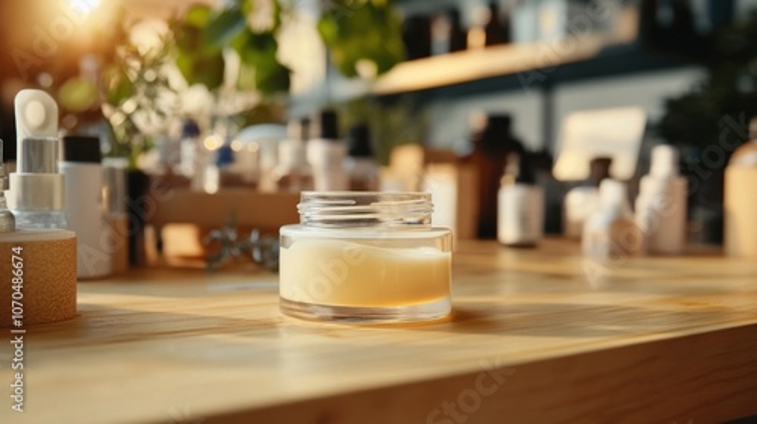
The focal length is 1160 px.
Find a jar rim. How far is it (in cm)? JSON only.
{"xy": [365, 209], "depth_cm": 50.1}
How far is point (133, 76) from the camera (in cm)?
69.5
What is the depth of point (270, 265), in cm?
63.9
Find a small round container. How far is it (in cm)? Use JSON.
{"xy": [365, 259], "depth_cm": 48.6}
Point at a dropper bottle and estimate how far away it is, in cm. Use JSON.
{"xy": [37, 164], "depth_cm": 51.4}
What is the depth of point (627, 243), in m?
0.77
